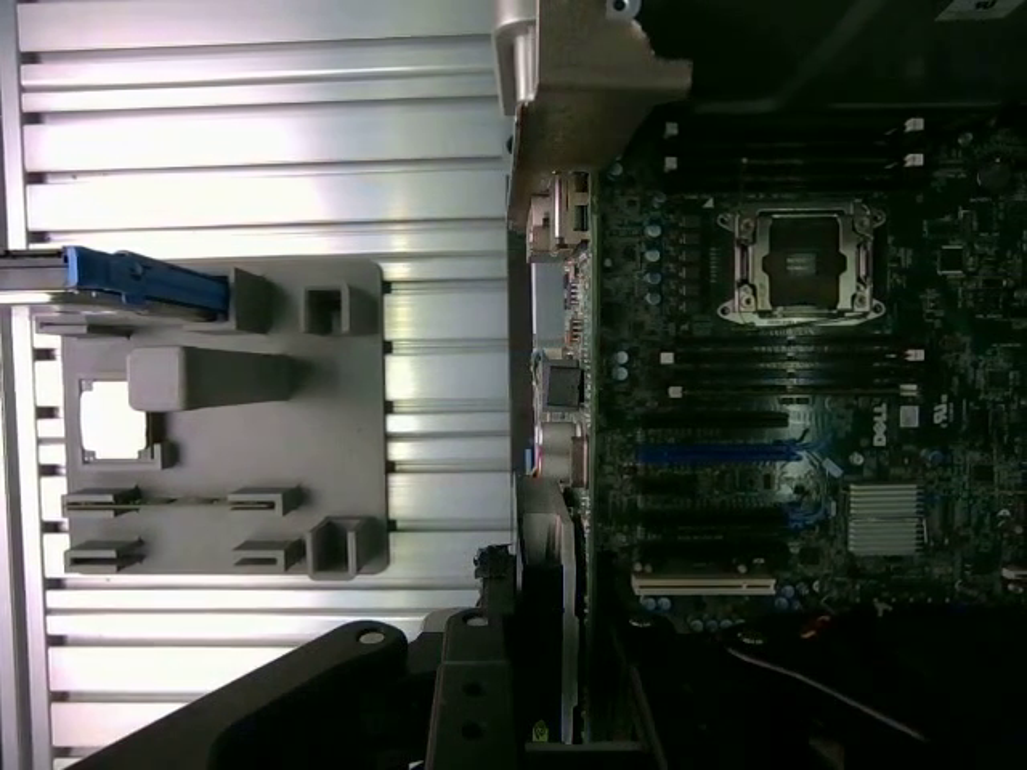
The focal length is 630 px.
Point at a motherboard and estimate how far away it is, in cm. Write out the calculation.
Pixel: (796, 305)
Edges: (796, 121), (796, 610)
Size in pixels = 610 - 121 = 489 px
Real size: about 30.2 cm
Depth = focal length * real size / size in pixels = 630 * 30.2 / 489 = 38.9 cm
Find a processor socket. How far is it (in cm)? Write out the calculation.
Pixel: (804, 255)
Edges: (736, 265), (872, 262)
Size in pixels = sqrt((872 - 736)^2 + (265 - 262)^2) = 136 px
Real size: about 8.3 cm
Depth = focal length * real size / size in pixels = 630 * 8.3 / 136 = 38.4 cm
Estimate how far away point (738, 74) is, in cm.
34.2
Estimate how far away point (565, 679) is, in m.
0.12
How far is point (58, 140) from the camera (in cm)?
42.5
